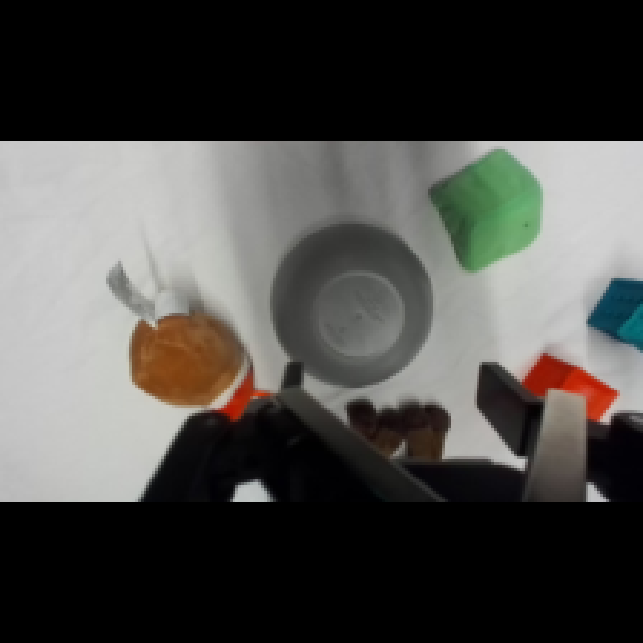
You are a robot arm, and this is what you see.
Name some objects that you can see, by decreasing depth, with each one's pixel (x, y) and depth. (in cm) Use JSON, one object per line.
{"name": "red block", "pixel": [549, 371], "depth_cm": 38.0}
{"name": "brown plush toy", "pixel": [423, 432], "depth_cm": 37.9}
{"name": "teal block", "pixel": [624, 297], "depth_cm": 37.0}
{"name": "green block", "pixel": [489, 210], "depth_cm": 33.1}
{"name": "gray bowl", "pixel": [351, 302], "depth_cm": 31.8}

